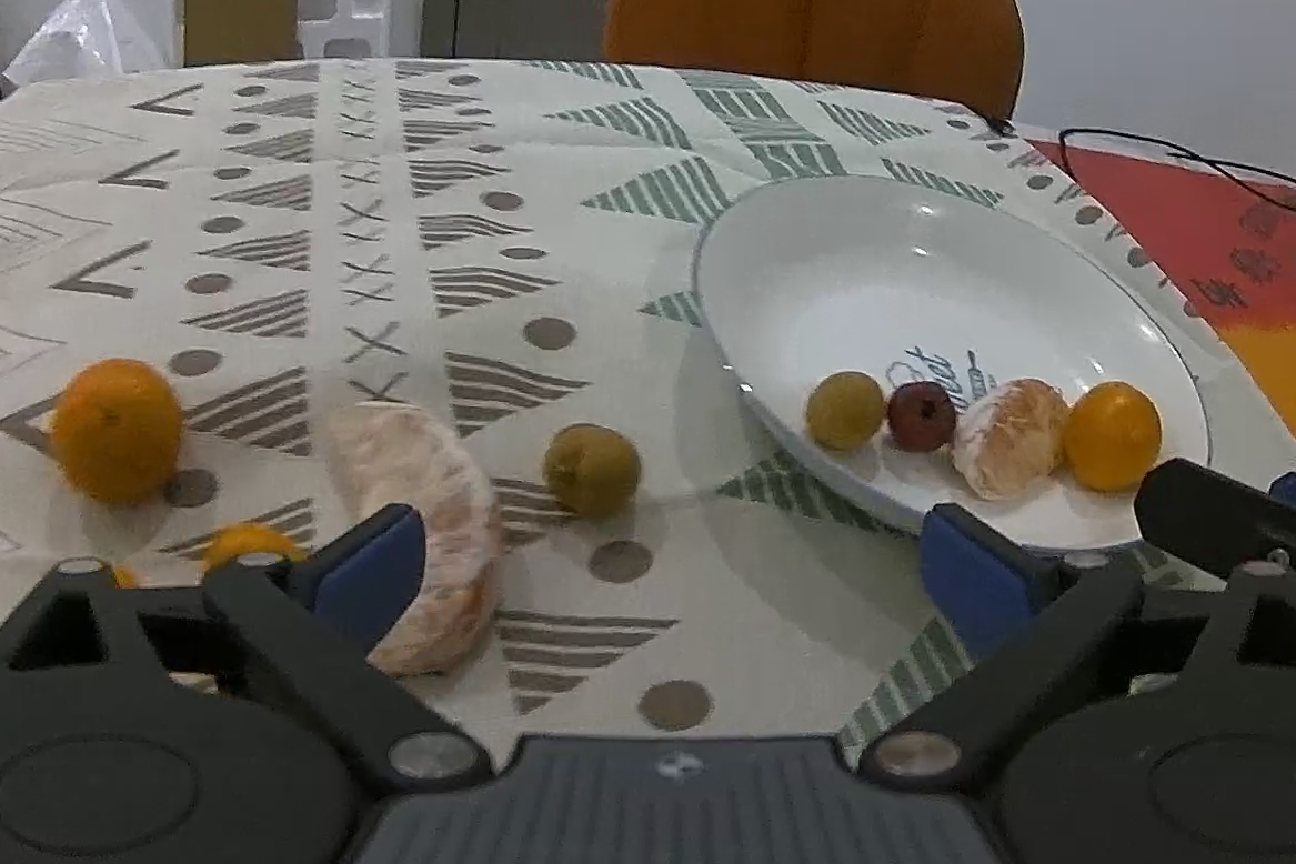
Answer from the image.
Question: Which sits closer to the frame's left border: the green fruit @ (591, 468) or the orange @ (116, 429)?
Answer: The orange

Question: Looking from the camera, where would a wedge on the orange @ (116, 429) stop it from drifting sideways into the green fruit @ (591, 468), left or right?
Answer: Right

